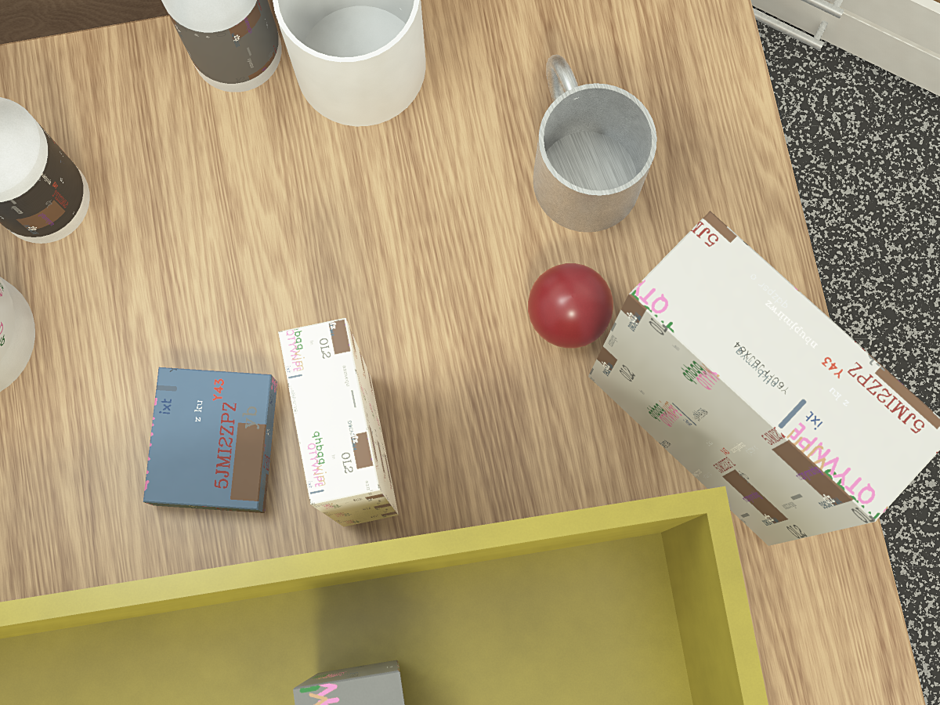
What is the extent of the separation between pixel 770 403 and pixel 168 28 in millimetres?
518

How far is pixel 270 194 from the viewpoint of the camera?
2.910ft

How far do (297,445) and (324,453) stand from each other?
7.22 inches

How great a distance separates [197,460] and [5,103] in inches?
9.64

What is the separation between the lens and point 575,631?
0.827 m

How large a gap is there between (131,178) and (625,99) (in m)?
0.337

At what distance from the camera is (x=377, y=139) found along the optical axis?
0.895 metres

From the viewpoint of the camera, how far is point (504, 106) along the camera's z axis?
89.9 cm

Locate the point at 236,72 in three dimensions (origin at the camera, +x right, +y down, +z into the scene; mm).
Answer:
(-156, -186, 870)

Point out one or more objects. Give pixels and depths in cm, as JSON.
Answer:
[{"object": "ball", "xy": [570, 305], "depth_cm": 81.6}]

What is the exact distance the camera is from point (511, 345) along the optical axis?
866 mm

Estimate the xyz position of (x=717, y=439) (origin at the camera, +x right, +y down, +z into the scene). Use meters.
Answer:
(0.137, 0.048, 0.727)

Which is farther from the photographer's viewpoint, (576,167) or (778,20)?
(778,20)

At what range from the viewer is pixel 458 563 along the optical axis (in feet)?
2.660

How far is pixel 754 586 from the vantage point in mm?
836

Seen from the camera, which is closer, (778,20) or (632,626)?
(632,626)

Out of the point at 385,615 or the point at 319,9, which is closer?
the point at 385,615

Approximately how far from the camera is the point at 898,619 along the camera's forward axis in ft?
2.728
